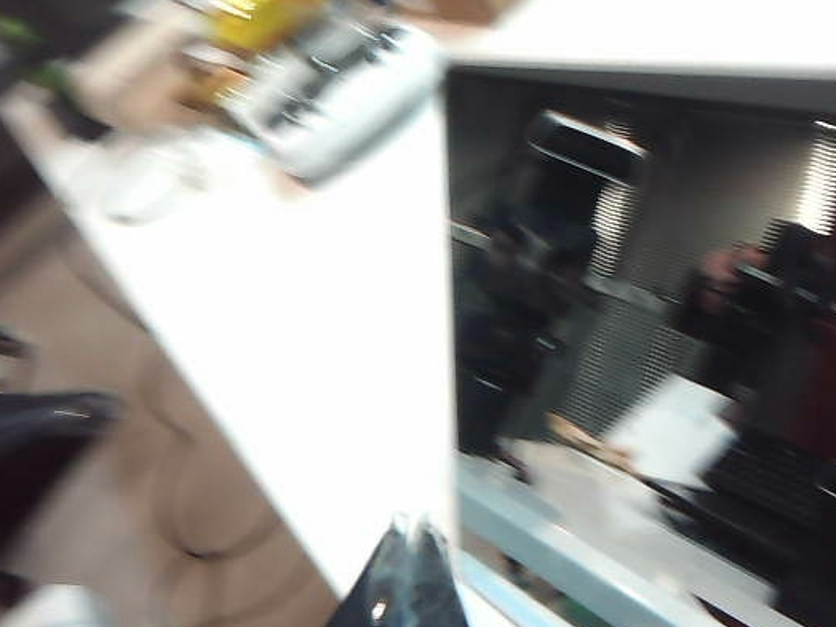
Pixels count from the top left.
how much left or right till im lined up with the thin white base strip near (592, 562)
[metres] A rough figure will do. Tell me briefly.

Best guess: 0.06 m to the right.

How far above or below the gripper's pointing line does the thin white base strip near (592, 562) sit in the in-hand camera (metres)? A rough figure will do. Tell me briefly.

Estimate: 0.18 m down.

Is the gripper going to be short of the thin white base strip near (592, 562) even after moving 0.3 m in the direction it points? Yes or no?

no

